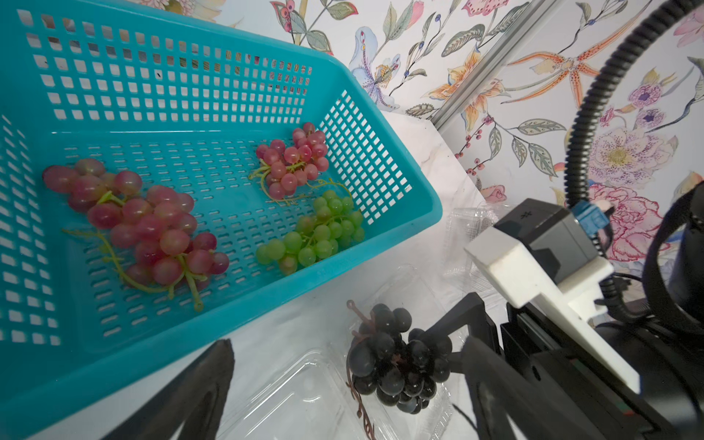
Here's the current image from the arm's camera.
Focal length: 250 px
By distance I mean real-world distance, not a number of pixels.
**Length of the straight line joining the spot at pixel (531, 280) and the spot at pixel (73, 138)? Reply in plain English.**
It comes to 36.0 cm.

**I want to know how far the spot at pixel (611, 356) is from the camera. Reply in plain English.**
It's 11.0 cm away.

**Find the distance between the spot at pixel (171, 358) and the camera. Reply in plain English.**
Maybe 10.7 cm.

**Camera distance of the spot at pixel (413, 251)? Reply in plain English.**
It's roughly 37.9 cm from the lens.

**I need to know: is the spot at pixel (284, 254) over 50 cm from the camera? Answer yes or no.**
No.

